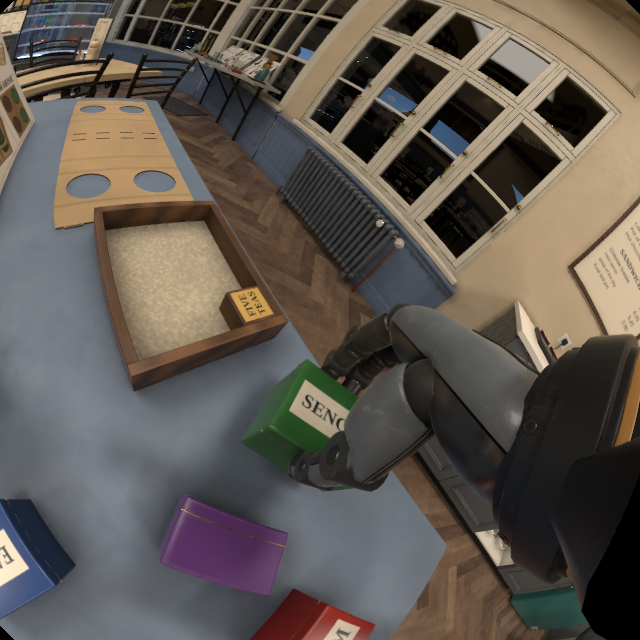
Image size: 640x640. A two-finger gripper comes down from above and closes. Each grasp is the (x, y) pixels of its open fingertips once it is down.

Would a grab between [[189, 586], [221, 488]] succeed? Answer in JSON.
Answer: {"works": true}

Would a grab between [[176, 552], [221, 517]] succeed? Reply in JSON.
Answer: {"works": false, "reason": "too_narrow"}

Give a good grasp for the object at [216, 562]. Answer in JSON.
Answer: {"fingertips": [[203, 583], [234, 501]]}

